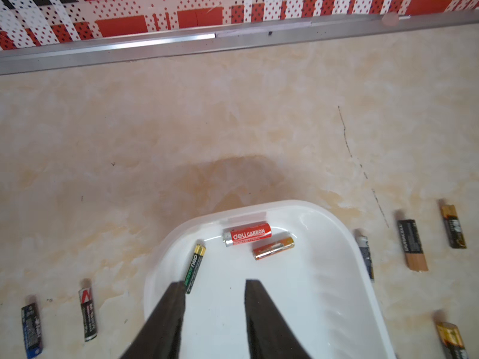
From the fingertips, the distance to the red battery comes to 11.9 centimeters.
